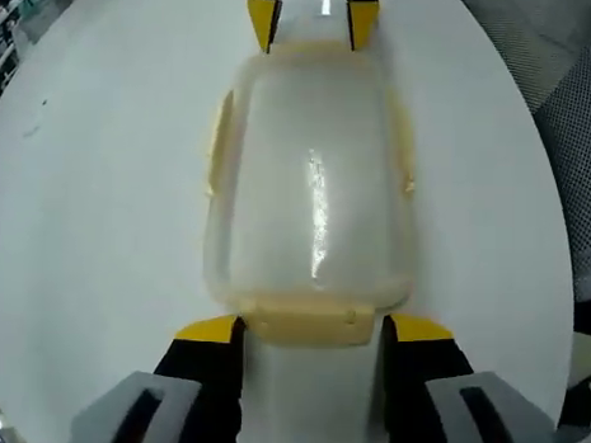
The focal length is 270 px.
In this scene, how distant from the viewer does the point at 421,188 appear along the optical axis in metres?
0.142

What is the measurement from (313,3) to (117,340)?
1.133 feet

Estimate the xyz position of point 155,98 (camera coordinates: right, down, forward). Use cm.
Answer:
(-12.6, -10.2, 19.6)

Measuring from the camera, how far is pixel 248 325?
123 mm

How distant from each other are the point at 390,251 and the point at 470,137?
99 mm

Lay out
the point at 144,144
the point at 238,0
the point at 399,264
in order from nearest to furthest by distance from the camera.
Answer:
the point at 399,264 < the point at 144,144 < the point at 238,0

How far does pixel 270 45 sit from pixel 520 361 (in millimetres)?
281

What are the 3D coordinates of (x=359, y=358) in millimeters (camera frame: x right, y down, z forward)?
(30, 71, 122)

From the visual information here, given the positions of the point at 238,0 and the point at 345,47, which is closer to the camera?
the point at 345,47

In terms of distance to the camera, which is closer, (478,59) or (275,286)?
(275,286)

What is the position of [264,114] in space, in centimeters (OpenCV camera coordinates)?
(-2.2, -7.1, 17.1)

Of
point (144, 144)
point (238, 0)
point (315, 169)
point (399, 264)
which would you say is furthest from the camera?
point (238, 0)

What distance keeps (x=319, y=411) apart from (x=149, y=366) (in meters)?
0.105

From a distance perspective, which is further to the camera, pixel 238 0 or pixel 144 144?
pixel 238 0

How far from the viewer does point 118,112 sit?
200 mm

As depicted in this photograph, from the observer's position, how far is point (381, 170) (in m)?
0.149

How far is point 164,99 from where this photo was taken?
19.3cm

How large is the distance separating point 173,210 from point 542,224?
24.2 centimetres

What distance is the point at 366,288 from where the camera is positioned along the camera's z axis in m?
0.132

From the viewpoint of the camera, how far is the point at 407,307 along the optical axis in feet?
0.412

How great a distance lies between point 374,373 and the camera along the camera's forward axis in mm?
118

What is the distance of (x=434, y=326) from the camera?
0.302 feet

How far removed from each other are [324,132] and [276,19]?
0.098 m
